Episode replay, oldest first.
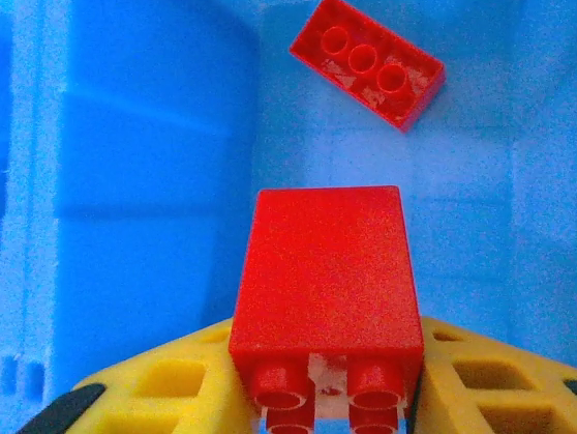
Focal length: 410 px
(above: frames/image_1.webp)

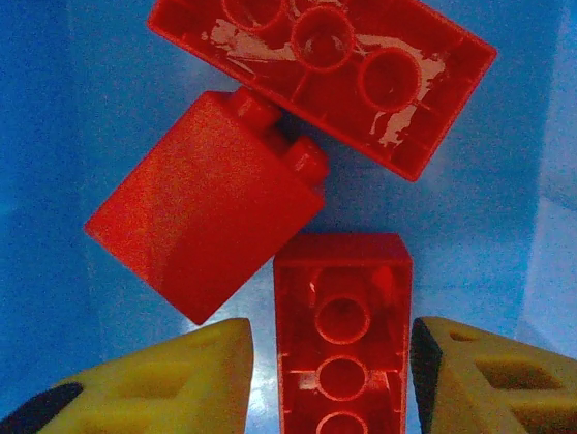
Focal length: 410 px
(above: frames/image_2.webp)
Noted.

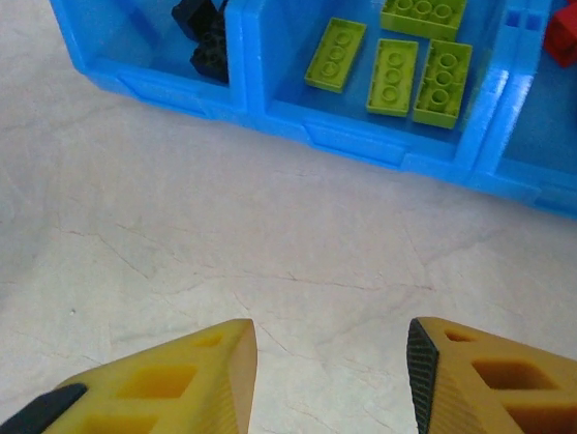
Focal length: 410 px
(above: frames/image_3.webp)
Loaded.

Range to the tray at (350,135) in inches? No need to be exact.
11 inches
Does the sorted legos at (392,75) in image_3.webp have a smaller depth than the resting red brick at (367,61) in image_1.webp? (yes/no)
No
